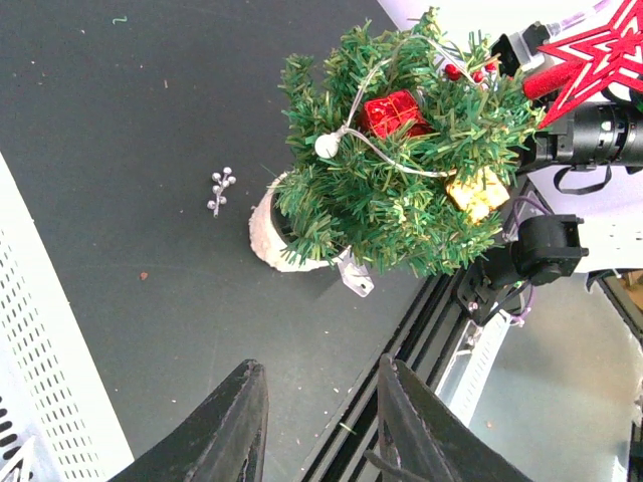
Operator: If you cut out the red star and the gold gift-box ornament at [476, 200] and pasted them in a row reversing their left-to-right order, which would be leftmost, the gold gift-box ornament at [476, 200] or the red star?
Robot: the red star
Operator: Someone faces the lens and wants the red star. Starting from the gold gift-box ornament at [476, 200], which way should they reach, their right or left?
Robot: left
Operator: With y growing downward, would a filter keeping objects whose y is greater than the y of the gold gift-box ornament at [476, 200] keep the red star?
Robot: no
